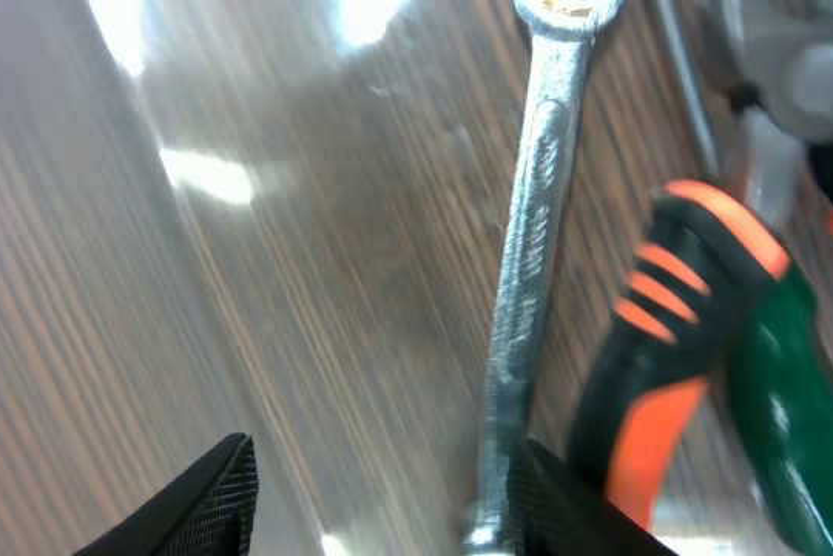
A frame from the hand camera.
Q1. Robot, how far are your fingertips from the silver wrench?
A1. 0.091 meters

